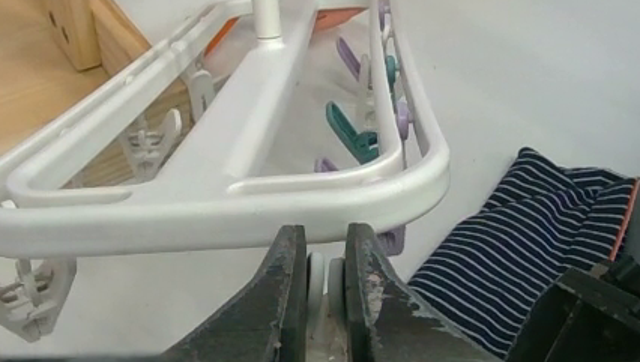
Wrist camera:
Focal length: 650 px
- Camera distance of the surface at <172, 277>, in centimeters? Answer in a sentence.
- Measured from the camera, the surface at <172, 277> is 35.2 centimeters away.
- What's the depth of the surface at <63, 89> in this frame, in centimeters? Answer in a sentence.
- The camera is separated from the surface at <63, 89> by 42.6 centimeters.
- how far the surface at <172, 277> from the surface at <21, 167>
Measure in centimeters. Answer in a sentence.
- The distance of the surface at <172, 277> from the surface at <21, 167> is about 16.9 centimeters.
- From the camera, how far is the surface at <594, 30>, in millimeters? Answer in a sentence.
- The camera sees the surface at <594, 30> at a depth of 552 millimeters.
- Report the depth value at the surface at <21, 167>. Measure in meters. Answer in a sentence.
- The surface at <21, 167> appears at a camera distance of 0.192 meters.
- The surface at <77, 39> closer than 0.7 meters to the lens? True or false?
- true
